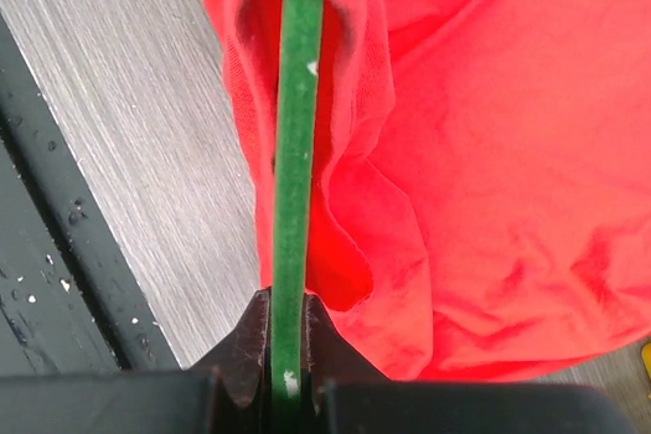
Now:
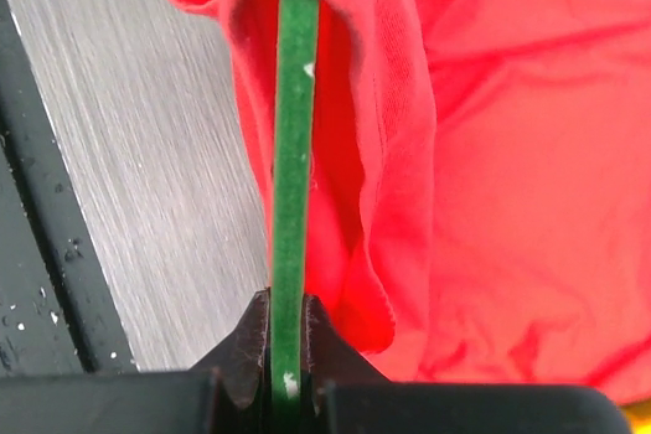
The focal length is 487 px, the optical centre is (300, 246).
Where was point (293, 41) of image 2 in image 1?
moved
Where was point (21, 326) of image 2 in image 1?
[32, 299]
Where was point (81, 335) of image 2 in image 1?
[97, 302]
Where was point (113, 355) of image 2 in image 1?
[134, 320]
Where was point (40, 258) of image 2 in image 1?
[41, 222]
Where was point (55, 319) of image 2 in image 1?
[66, 286]
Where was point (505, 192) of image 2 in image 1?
[549, 82]
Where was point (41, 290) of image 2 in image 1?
[48, 257]
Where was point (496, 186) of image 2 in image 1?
[538, 76]
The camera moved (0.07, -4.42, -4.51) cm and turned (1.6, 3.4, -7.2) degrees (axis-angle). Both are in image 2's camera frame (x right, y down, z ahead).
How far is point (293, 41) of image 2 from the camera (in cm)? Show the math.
In image 1: it moved, so can't triangulate
Estimated depth: about 6.8 cm
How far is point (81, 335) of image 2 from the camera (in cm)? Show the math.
In image 1: (97, 302)
Lens distortion: small
Without the rotation = (97, 302) rotated by (-1.6, -3.4, 7.2) degrees = (55, 289)
Shift in y = 289 - 335 = -46 px
Pixels from centre = 289 - 246 = 43 px
Depth = (focal length * move down - pixels from centre * move ahead) / shift = (487 * (-4.42) - 43 * (-4.51)) / (-46) = (-2152.54 - (-193.93)) / (-46) = -1958.61 / (-46) = 42.6 cm
